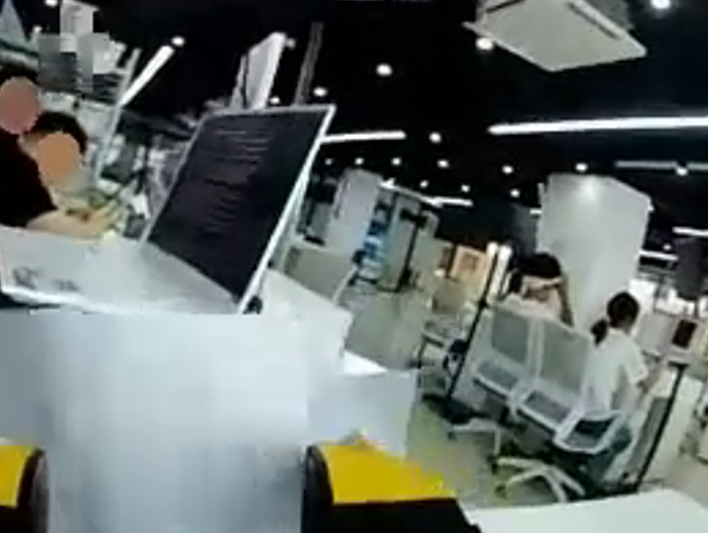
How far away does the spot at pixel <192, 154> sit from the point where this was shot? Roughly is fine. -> The depth of the spot at pixel <192, 154> is 84 cm.
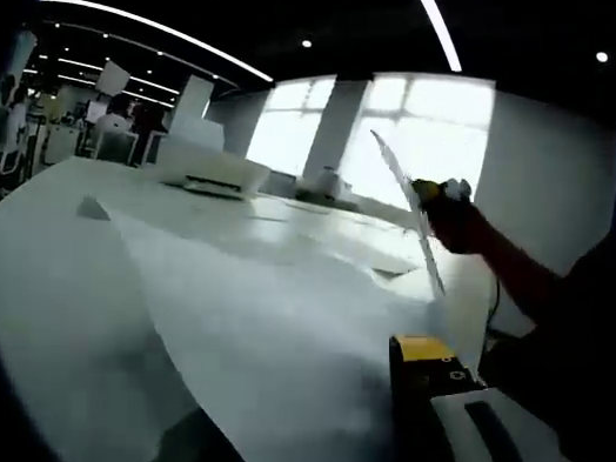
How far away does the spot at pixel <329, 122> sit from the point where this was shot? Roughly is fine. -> The depth of the spot at pixel <329, 122> is 339 cm.
